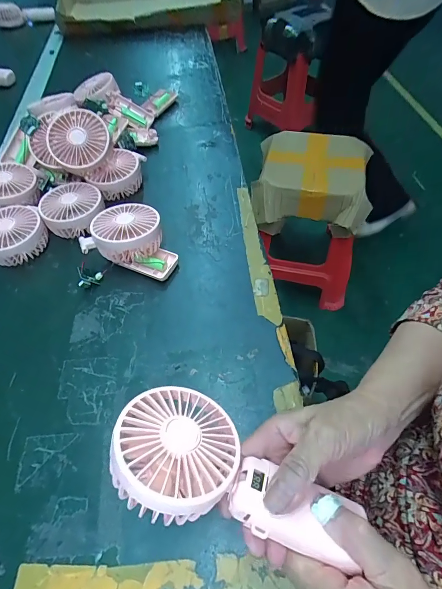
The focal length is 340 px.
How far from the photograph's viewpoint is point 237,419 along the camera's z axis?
341 millimetres

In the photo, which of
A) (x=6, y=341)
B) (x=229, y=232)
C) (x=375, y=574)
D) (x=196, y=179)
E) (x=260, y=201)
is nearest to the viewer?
(x=375, y=574)

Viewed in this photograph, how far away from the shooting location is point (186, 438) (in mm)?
227

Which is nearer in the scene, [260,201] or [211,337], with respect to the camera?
[211,337]

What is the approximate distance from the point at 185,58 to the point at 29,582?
1.024 meters

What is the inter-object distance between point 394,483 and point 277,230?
82.4cm

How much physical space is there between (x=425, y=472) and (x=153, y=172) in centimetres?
54.5

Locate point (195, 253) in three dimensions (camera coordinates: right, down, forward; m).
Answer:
(-0.035, -0.058, 0.477)

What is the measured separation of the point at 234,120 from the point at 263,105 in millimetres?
174

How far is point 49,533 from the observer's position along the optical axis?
296mm

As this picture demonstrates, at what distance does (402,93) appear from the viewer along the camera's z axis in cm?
145.8

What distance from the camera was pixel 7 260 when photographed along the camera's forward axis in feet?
1.513

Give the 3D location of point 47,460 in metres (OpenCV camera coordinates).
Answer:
(-0.169, 0.161, 0.330)

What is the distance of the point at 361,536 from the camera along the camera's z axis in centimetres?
20.2

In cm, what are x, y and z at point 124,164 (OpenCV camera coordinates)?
(-15.3, -20.7, 53.8)

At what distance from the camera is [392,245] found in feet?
4.607

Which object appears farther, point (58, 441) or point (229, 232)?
point (229, 232)

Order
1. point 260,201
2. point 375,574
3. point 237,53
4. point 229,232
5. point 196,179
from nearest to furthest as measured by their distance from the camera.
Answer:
1. point 375,574
2. point 229,232
3. point 196,179
4. point 260,201
5. point 237,53

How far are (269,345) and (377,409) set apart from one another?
0.144m

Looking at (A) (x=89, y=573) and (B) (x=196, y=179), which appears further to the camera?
(B) (x=196, y=179)

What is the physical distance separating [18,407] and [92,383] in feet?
0.262

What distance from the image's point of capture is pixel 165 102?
2.309 feet

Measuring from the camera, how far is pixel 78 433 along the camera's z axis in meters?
0.343
